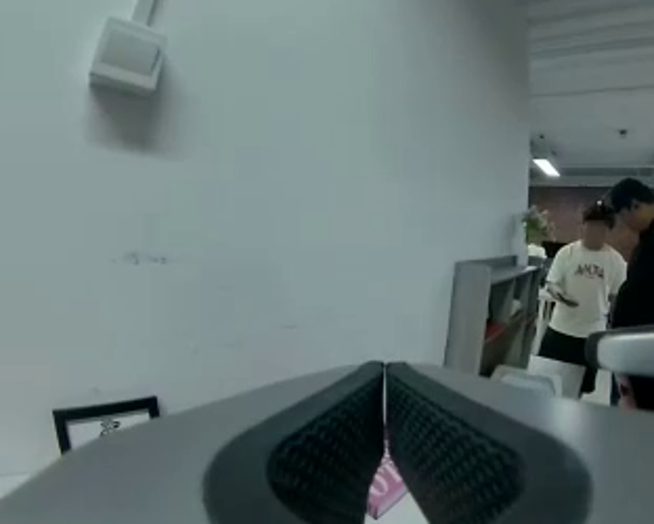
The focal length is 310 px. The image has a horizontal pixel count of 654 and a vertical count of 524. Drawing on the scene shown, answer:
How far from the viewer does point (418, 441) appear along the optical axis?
9.0cm

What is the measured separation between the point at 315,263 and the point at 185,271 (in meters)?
0.252

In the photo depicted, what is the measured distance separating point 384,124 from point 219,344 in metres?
0.593

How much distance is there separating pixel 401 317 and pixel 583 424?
83.3 centimetres

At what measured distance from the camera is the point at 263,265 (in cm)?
55.9

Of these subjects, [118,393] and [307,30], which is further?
[307,30]

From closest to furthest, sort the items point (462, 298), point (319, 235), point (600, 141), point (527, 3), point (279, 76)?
point (279, 76) → point (319, 235) → point (462, 298) → point (527, 3) → point (600, 141)

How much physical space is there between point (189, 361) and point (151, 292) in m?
0.129

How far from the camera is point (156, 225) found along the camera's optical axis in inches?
17.01

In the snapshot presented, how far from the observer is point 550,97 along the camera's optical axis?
2169mm

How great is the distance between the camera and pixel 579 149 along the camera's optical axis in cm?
346.7

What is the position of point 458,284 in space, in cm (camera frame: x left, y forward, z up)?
(-45.0, 104.3, -8.5)

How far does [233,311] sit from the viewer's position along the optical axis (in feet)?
1.754

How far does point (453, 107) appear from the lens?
916mm

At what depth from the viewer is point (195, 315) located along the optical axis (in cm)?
49.2

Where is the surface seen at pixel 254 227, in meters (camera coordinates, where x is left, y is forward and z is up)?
(0.123, 0.535, 0.057)

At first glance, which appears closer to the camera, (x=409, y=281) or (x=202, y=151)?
(x=202, y=151)

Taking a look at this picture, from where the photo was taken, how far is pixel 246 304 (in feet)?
1.799

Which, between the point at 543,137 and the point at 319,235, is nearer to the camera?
the point at 319,235

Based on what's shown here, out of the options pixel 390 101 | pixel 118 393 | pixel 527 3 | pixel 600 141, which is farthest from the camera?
pixel 600 141

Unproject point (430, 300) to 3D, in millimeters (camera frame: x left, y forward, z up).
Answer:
(-321, 960, -127)

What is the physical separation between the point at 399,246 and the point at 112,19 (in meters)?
0.741

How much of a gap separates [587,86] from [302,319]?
9.779ft
